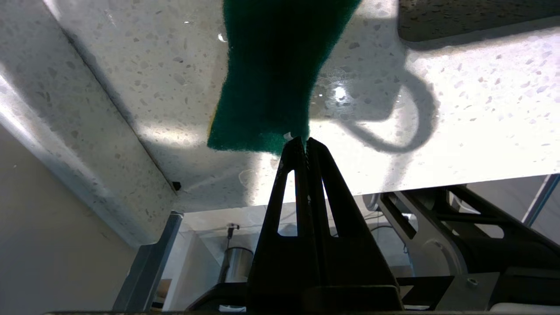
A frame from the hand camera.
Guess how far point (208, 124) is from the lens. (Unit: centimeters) 17.3 cm
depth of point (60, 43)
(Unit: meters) 0.135 m
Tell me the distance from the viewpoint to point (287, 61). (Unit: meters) 0.125 m
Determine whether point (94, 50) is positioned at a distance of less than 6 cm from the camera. No
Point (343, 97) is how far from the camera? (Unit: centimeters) 15.5 cm
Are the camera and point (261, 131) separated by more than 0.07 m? Yes
